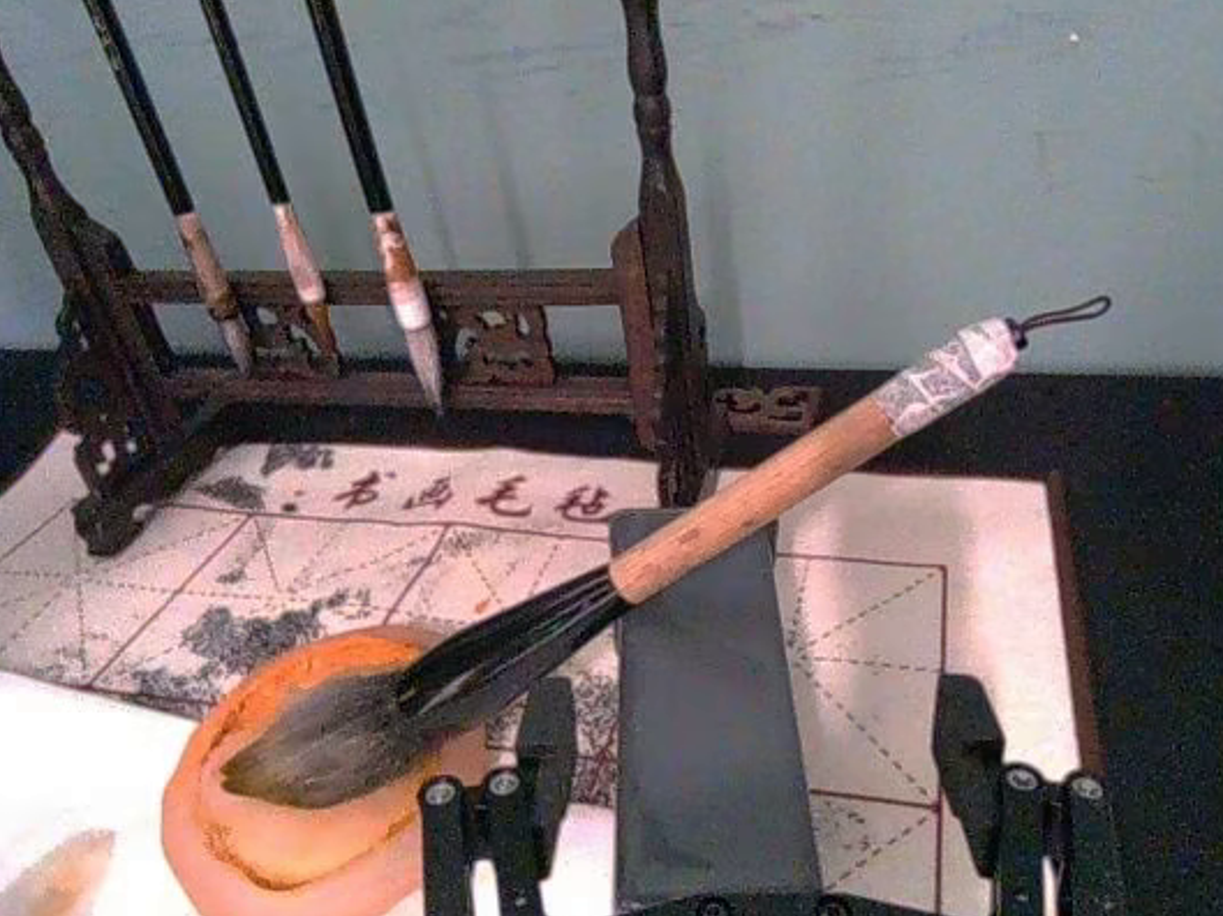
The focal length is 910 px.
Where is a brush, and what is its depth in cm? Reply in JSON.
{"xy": [352, 734], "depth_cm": 25.3}
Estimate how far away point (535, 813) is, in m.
0.136
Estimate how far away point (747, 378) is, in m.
0.474
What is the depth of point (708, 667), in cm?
23.1
